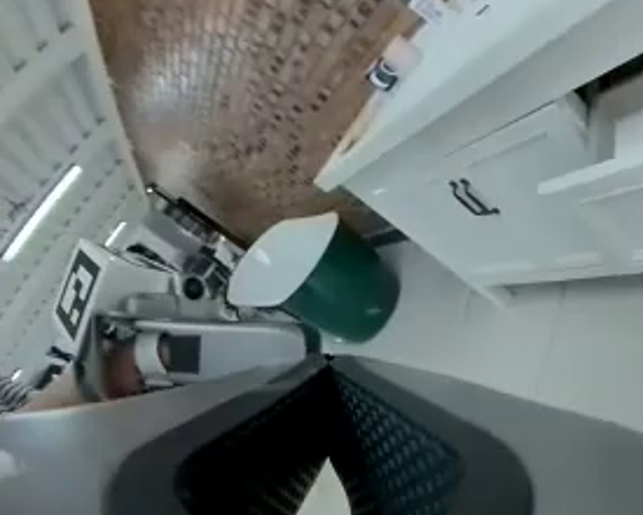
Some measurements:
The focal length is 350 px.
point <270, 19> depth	1.18 metres.
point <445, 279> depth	1.59 metres.
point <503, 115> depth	0.54 metres.
